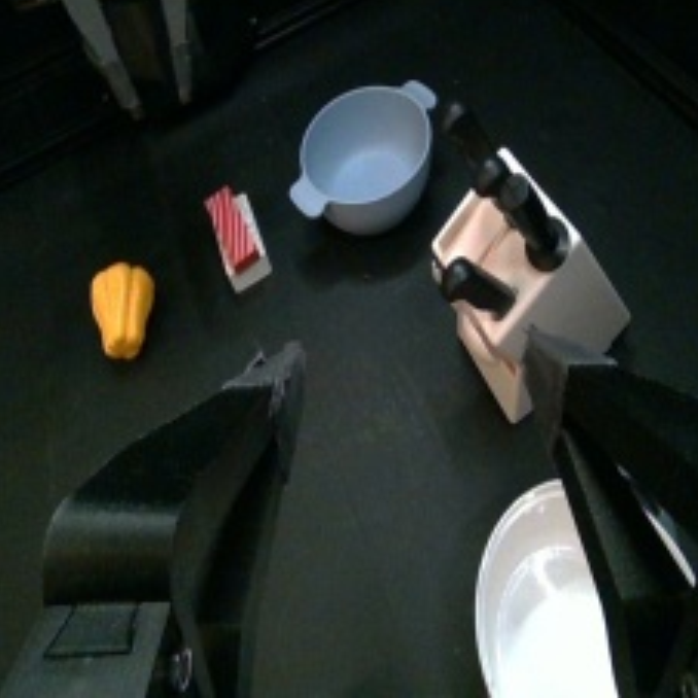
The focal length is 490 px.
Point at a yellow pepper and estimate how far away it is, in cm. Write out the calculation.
Location: (121, 313)
Endpoints: (91, 311), (149, 311)
Span in the image = 149 − 91 = 58 px
True span ≈ 4.7 cm
Distance from the camera = focal length × true span ÷ span in the image = 490 × 4.7 ÷ 58 = 39.7 cm
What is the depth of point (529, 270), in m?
0.256
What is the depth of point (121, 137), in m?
0.585
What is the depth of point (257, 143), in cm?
53.6
